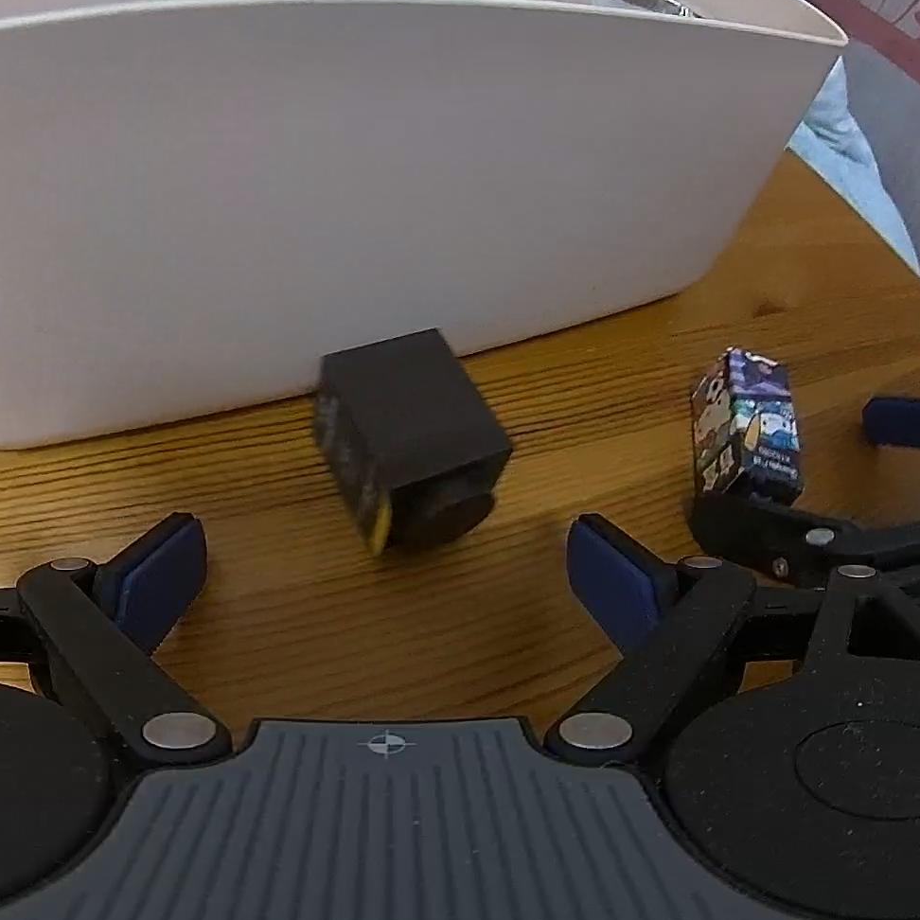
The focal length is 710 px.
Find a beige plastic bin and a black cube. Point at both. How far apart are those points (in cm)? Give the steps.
Beige plastic bin: at (166, 123), depth: about 10.3 cm
Black cube: at (414, 444), depth: about 15.4 cm
Gap across the image: about 6.9 cm
Depth gap = 15.4 - 10.3 = 5.1 cm
Straight-line distance = sqrt(gap across the image^2 + depth gap^2) = sqrt(6.9^2 + 5.1^2) = 8.6 cm
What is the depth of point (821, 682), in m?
0.061
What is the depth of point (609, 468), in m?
0.197
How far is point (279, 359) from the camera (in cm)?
16.7
